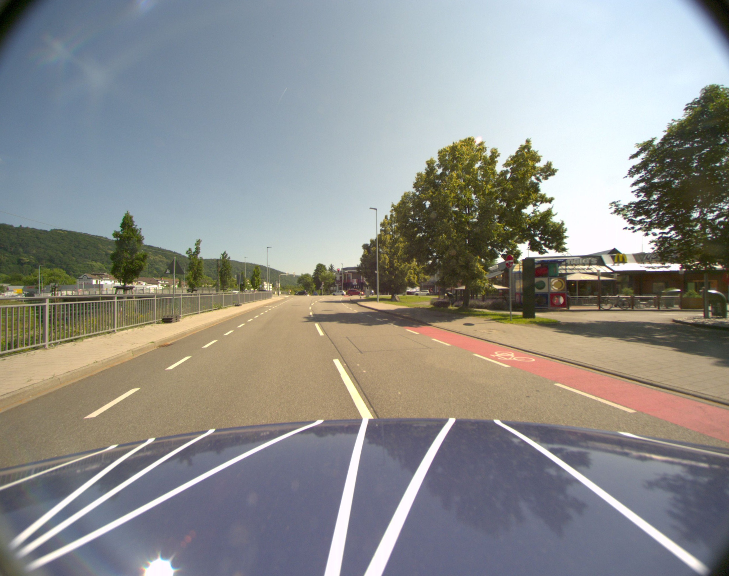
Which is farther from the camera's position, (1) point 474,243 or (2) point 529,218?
(2) point 529,218

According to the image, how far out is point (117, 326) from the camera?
9.08 metres

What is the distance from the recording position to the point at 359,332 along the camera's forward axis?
9.74m

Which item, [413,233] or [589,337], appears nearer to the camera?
[589,337]

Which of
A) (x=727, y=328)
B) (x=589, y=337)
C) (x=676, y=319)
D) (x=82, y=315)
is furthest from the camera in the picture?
(x=676, y=319)

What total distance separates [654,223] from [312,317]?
17.3 m

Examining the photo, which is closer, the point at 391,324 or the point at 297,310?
the point at 391,324

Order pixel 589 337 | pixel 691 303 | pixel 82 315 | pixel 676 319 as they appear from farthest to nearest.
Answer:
pixel 691 303 → pixel 676 319 → pixel 589 337 → pixel 82 315

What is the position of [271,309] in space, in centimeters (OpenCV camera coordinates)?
(-810, 160, 2201)

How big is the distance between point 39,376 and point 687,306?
31984mm

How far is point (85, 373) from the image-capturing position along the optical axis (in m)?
5.18

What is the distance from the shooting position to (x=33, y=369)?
525 cm

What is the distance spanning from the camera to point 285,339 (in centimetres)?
873

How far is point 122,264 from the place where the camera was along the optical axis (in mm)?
11737

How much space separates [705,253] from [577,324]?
5.40 meters

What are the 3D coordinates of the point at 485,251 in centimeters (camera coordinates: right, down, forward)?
(677, -223, 1457)

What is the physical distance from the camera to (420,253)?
15509mm

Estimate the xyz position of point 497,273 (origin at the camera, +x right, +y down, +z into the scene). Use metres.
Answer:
(16.25, -2.17, 31.55)

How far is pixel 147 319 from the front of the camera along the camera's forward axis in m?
10.8

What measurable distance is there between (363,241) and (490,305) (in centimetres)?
1917

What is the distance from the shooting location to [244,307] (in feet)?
76.4

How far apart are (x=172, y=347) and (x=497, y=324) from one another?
39.8ft

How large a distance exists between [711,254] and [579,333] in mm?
6658
